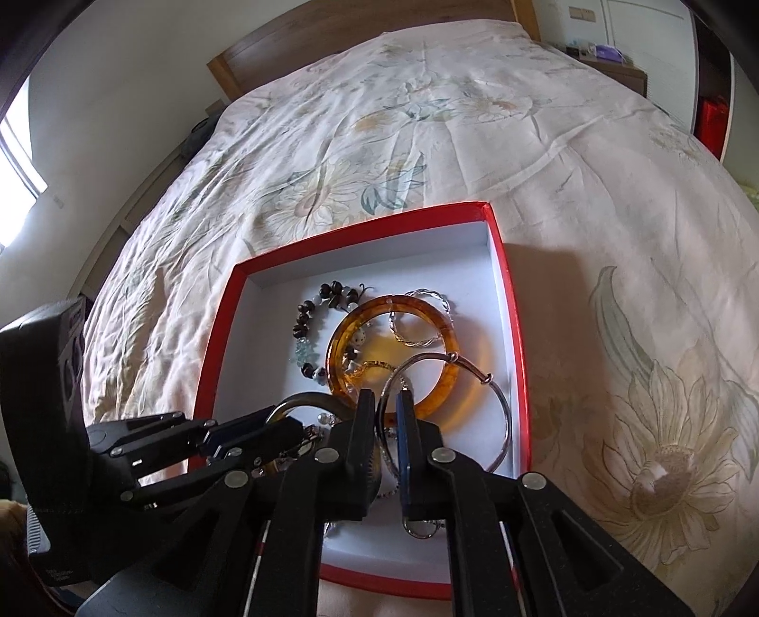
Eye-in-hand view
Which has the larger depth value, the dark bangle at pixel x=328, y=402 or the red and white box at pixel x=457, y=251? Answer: The red and white box lies farther out.
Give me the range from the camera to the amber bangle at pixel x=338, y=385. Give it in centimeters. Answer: Its depth is about 16.4 cm.
